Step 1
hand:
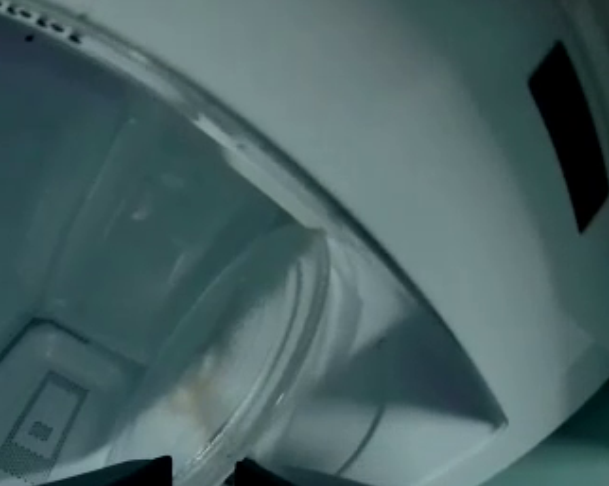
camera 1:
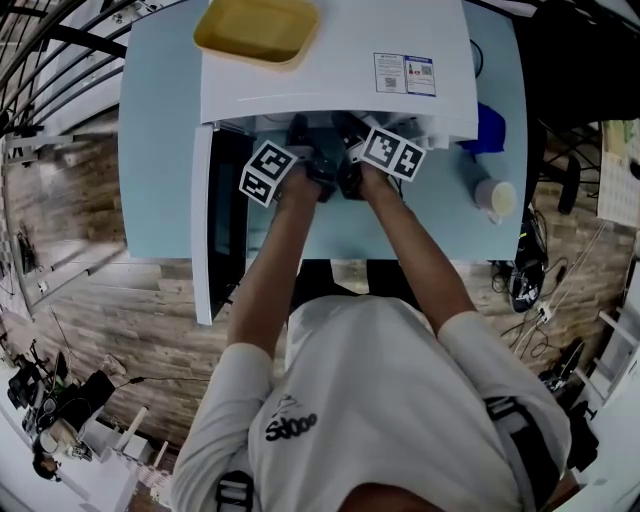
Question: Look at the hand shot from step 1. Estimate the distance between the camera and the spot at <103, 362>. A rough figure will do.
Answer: 27 cm

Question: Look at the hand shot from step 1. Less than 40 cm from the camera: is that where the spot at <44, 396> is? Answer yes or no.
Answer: yes

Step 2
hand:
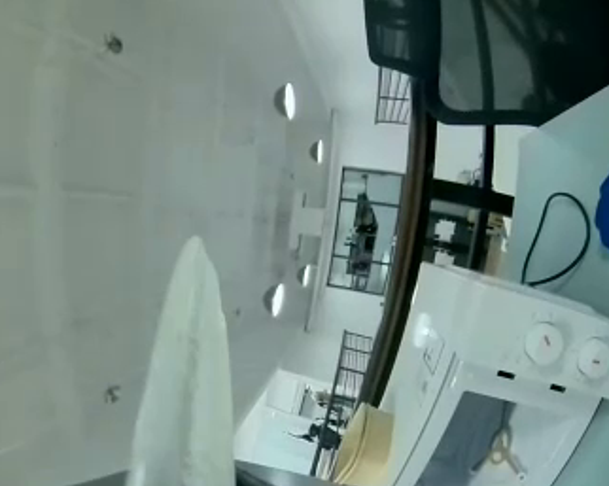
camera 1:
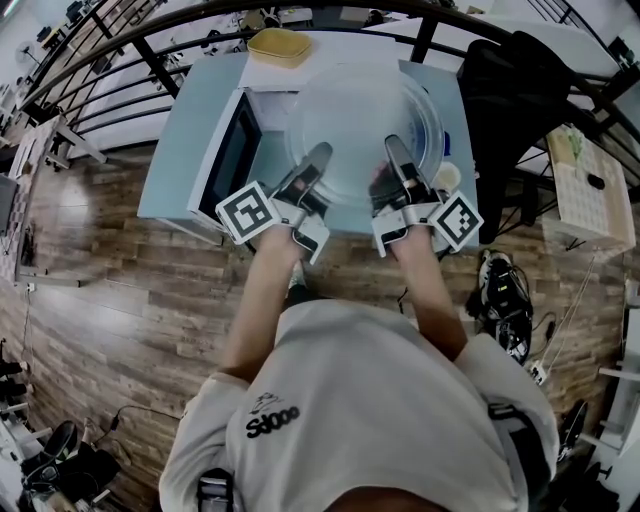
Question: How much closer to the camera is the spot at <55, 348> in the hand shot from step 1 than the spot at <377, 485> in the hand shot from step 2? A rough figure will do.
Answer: 14 cm

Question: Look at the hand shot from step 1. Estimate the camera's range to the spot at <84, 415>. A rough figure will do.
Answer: 21 cm

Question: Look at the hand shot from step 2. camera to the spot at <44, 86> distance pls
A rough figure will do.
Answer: 176 cm

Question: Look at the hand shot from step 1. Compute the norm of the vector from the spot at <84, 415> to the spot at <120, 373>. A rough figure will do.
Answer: 7 cm

